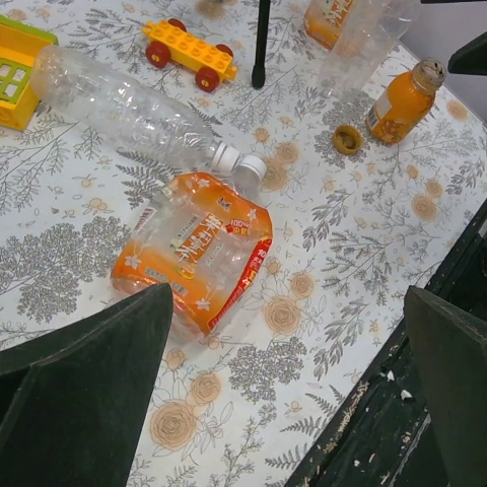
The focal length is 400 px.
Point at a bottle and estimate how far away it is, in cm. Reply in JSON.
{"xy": [405, 103], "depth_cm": 50.0}
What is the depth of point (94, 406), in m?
0.09
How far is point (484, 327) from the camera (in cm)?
10.2
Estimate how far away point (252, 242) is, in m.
0.39
